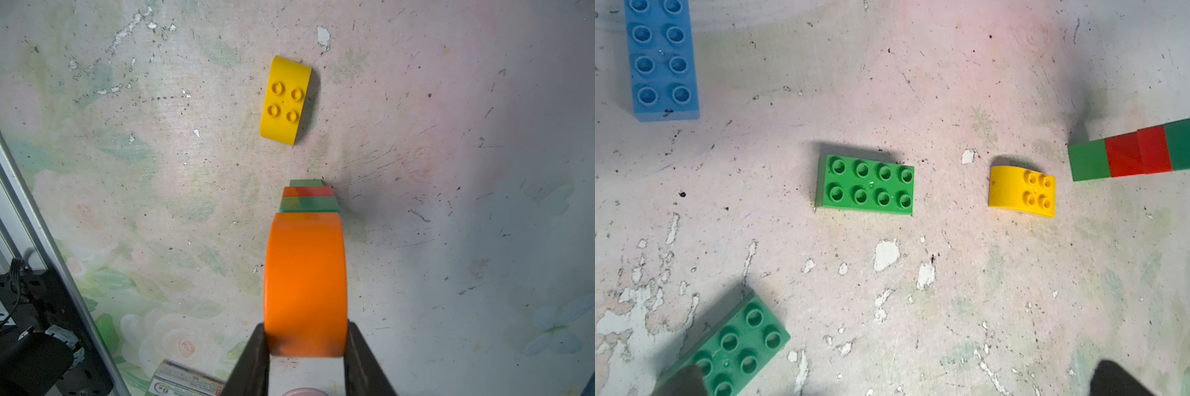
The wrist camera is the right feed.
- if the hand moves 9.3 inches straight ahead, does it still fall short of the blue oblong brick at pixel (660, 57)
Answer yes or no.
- no
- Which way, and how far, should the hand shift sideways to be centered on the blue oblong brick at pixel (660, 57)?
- left: 13.1 centimetres
